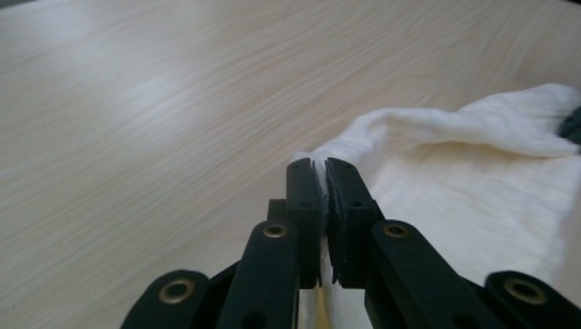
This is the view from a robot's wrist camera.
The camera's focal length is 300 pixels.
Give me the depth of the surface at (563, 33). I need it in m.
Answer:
0.326
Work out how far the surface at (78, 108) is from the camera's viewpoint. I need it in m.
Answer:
0.215
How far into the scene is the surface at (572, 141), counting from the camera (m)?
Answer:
0.207
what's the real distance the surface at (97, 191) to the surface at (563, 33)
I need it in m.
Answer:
0.469
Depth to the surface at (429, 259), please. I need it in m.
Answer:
0.060
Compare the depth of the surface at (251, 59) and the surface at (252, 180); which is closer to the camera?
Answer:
surface at (252, 180)
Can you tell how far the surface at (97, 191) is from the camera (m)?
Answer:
0.174
